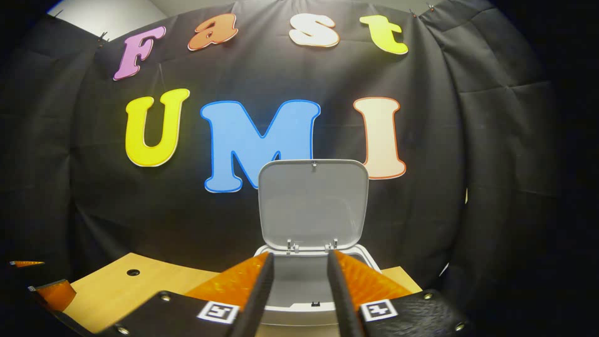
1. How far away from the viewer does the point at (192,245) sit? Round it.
22 inches
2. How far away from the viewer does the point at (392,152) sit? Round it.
23 inches
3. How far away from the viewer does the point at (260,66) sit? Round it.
22 inches
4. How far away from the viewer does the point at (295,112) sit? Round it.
22 inches
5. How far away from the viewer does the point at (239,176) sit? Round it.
22 inches
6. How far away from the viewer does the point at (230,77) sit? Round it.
22 inches
